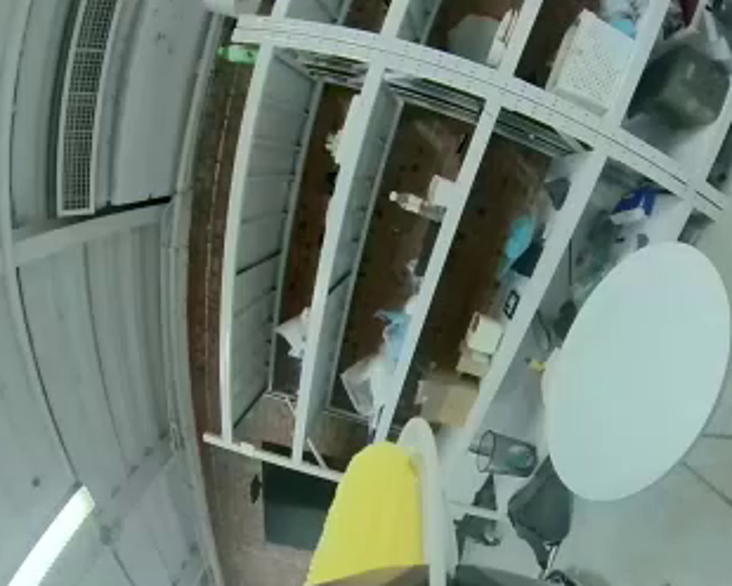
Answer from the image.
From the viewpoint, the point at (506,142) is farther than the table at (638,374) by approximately 1.25 meters.
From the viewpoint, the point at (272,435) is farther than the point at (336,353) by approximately 0.40 meters.
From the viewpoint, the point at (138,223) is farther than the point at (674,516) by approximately 1.29 meters.
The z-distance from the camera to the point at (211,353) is 2.52 meters.
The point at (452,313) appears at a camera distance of 2.04 meters.
